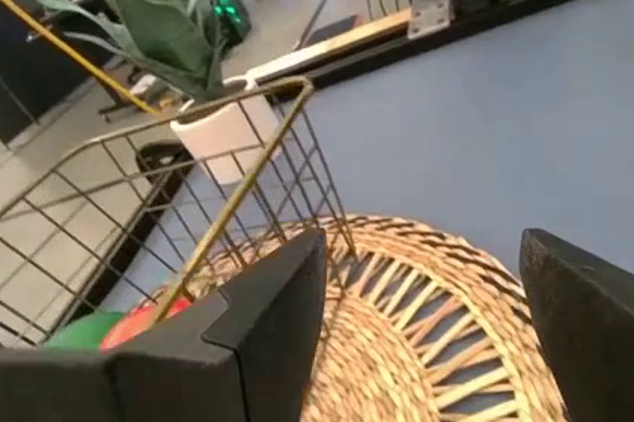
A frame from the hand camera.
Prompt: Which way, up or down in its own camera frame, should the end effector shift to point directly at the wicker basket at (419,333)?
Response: down

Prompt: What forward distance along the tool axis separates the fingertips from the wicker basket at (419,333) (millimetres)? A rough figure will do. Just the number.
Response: 115

